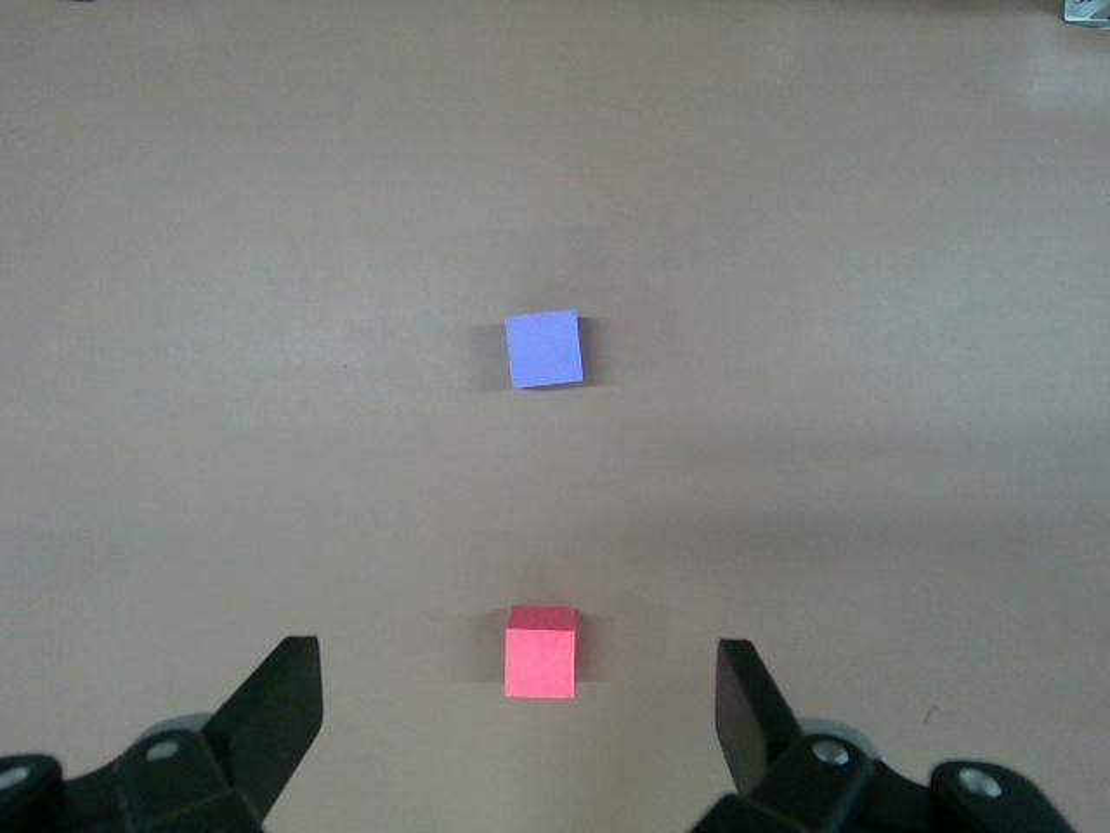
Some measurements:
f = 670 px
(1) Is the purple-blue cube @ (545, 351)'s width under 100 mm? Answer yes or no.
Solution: Yes
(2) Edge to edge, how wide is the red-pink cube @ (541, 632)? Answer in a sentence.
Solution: The red-pink cube @ (541, 632) is roughly 57 mm across.
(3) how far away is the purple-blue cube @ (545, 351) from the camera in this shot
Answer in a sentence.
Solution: The purple-blue cube @ (545, 351) has a depth from the camera of 568 mm.
